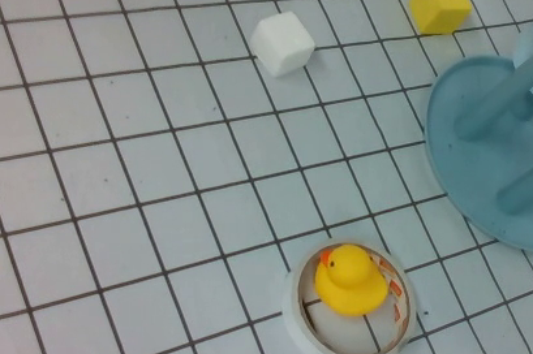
1. Which way along the image's horizontal axis does the yellow duck need to go to meet the yellow cube near column 441, row 5? Reply with left or right.
right
2. Quick one: the yellow duck wider than 20 mm?
yes
3. Considering only the image's vertical axis, to reach the yellow cube near column 441, row 5, which way does the yellow duck need to move?
up
